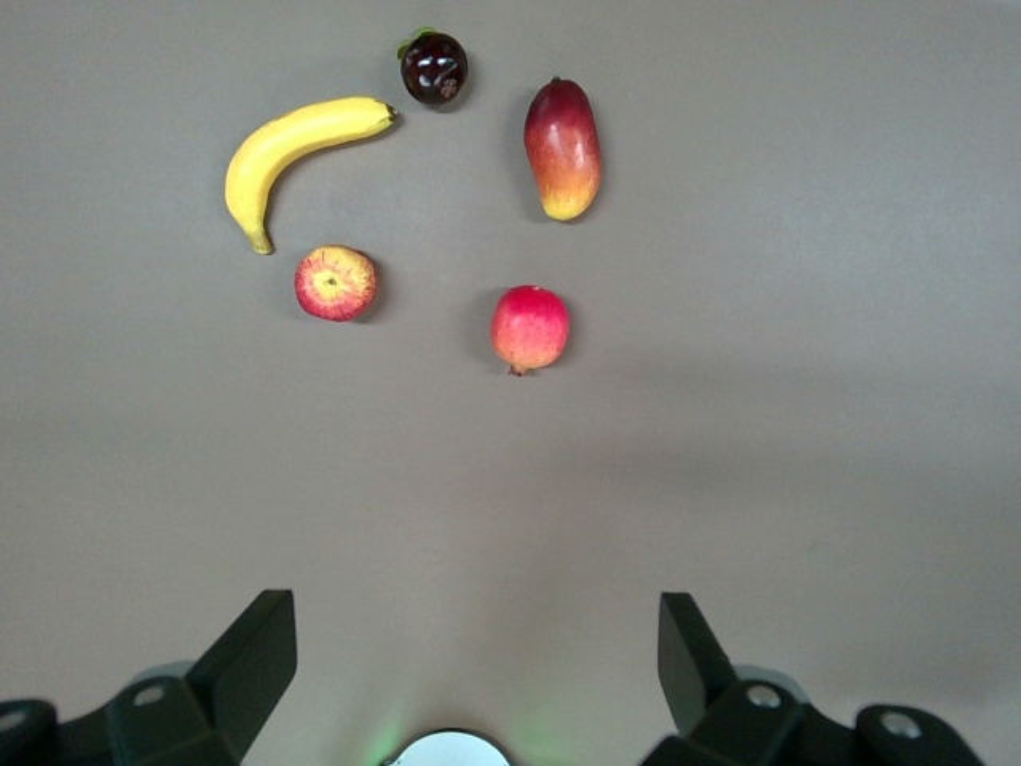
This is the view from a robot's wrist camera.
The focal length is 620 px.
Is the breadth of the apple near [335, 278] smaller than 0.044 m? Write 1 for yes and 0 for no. 0
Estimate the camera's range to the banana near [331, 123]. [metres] 0.565 m
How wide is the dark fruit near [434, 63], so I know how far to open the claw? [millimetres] 62 mm
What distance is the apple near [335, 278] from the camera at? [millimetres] 564 mm
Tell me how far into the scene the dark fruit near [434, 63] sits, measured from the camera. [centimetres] 54.4 cm
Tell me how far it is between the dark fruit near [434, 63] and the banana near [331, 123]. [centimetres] 11.0 cm
